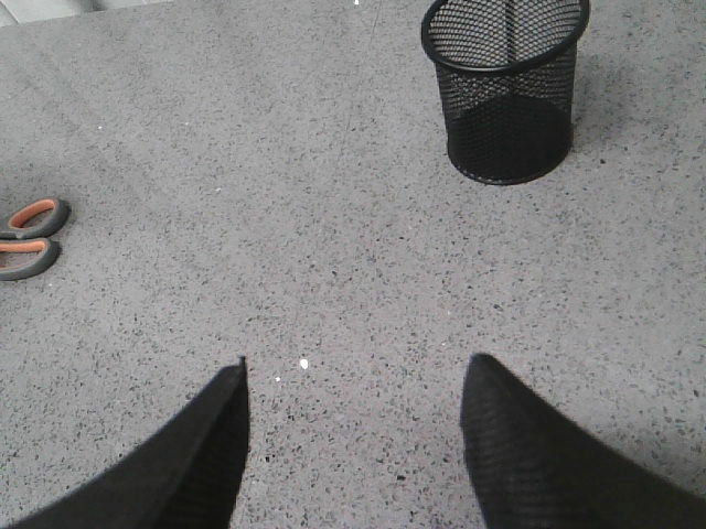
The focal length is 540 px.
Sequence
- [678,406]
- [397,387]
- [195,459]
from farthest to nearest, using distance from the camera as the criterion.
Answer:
[397,387] > [678,406] > [195,459]

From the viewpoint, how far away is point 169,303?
37.0cm

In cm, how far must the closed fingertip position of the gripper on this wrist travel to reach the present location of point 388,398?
18.3

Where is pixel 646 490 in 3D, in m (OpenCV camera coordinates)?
(0.035, 0.029, 0.066)

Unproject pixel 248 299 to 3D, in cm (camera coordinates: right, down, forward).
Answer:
(-7.1, 3.0, 35.5)

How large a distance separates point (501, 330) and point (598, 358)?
0.050 metres

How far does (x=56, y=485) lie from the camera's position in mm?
316

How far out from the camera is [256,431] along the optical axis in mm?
303

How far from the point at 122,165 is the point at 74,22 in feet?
0.983

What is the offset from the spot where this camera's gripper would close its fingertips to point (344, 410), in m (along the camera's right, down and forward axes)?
(-0.007, 0.055, 0.179)

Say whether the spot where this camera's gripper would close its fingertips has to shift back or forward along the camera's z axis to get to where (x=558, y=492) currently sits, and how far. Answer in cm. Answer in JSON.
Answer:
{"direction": "back", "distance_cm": 5.1}

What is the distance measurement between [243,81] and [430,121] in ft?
0.629

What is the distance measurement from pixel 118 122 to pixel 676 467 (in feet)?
1.642

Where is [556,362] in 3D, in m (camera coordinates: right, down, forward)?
(0.103, 0.057, 0.281)

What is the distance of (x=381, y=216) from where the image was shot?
36.5 centimetres

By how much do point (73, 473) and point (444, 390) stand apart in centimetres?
22.1

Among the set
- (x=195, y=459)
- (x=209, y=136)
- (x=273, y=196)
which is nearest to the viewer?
(x=195, y=459)

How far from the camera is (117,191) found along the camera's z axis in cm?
45.1

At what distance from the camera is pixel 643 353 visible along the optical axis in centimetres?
27.3

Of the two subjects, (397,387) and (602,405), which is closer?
(602,405)

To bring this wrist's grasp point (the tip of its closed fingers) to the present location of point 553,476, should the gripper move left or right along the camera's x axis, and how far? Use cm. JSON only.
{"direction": "right", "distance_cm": 2.4}

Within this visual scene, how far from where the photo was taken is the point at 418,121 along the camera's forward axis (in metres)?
0.406

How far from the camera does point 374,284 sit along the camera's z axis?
33.6 centimetres

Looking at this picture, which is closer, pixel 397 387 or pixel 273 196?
pixel 397 387

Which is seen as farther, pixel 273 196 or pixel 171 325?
pixel 273 196

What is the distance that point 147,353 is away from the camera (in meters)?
0.352

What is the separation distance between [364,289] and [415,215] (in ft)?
0.204
